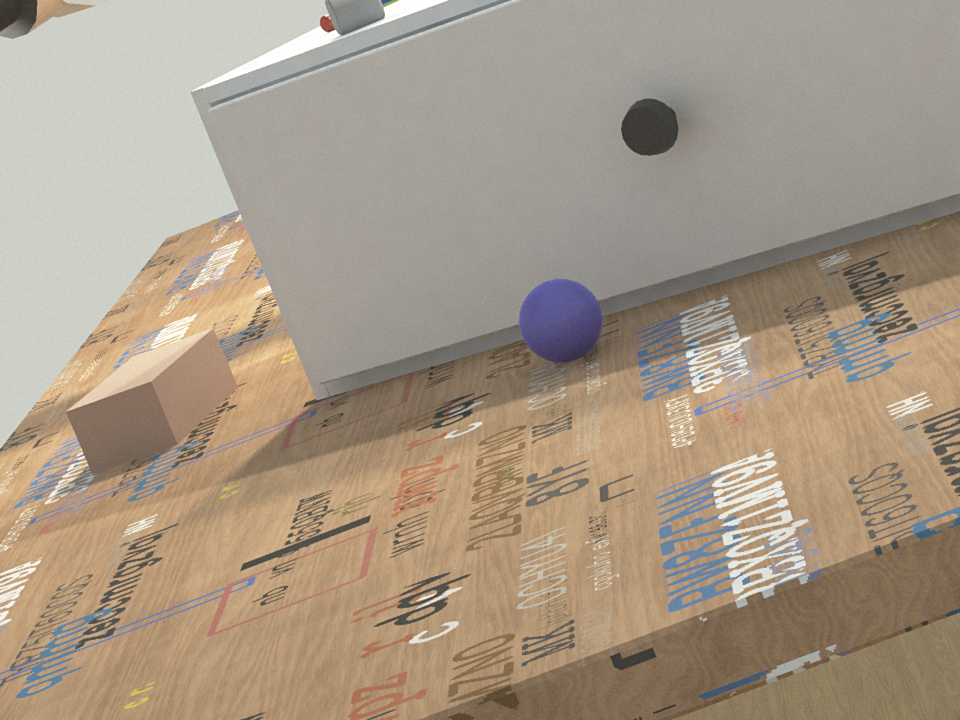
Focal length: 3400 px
- Length of the straight line joining the ball at (560,320) and the block at (152,401), in cm? No need to be exact.
- ~32 cm
- What distance separates the ball at (560,320) from the camera, in cm? No need to be exact.
- The depth is 159 cm.
- What distance is the spot at (178,444) from the camera at, in cm? No need to be exact.
- Approximately 183 cm.
- Work out how far the block at (152,401) is from the camera's viewpoint. In cm, please. No need to be exact.
- 183 cm from the camera.
- The spot at (683,204) — depth, in cm? No need to be exact.
- Roughly 165 cm.
- Quick one: depth of the spot at (606,213), in cm? No need to be exact.
- 167 cm or so.
- How far away does the spot at (847,140) sit from the point where this was shot, in cm? No need to be exact.
- I'd estimate 160 cm.
